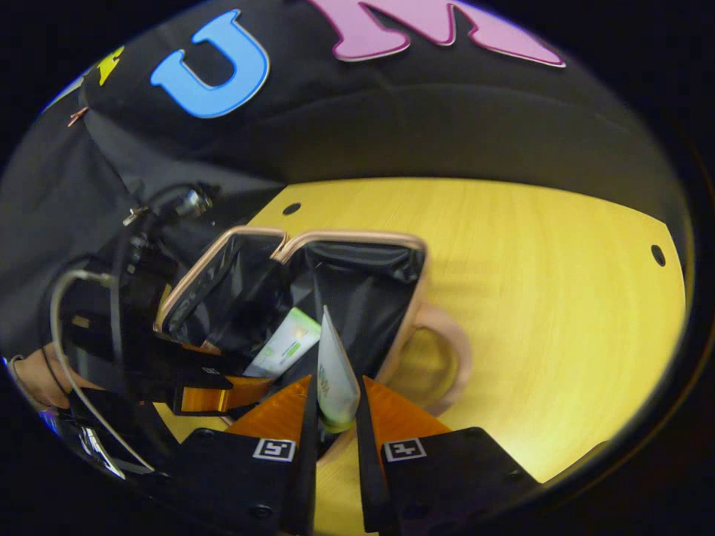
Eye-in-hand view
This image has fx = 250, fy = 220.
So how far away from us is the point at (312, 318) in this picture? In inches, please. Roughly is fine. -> approx. 13 in
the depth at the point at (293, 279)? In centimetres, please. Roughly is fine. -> approx. 36 cm
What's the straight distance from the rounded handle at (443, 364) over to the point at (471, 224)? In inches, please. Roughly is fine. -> approx. 10 in
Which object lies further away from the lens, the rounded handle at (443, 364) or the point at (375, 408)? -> the rounded handle at (443, 364)
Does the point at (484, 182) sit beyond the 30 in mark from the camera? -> nope
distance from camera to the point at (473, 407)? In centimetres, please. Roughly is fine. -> approx. 20 cm
